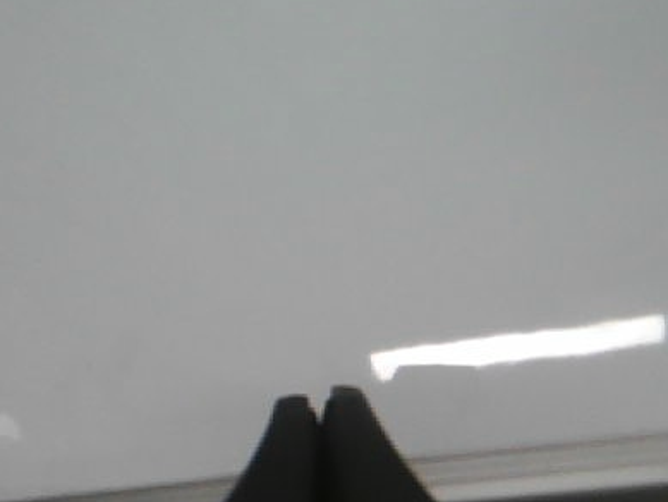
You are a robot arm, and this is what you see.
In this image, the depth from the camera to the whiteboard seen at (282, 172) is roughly 0.33 metres.
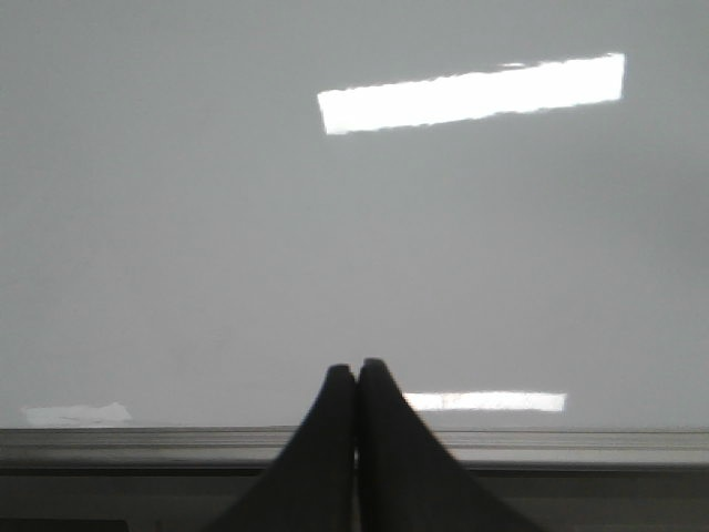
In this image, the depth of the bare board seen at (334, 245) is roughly 0.33 metres.
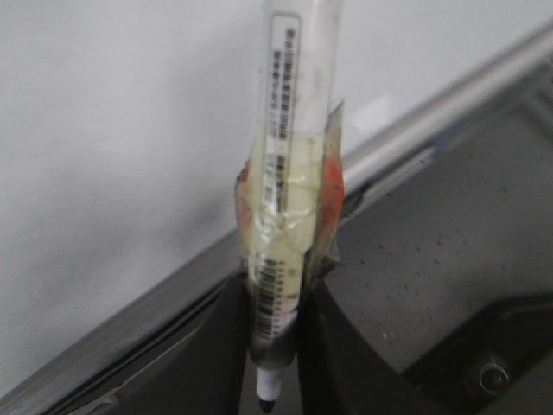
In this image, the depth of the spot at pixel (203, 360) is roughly 0.07 metres.
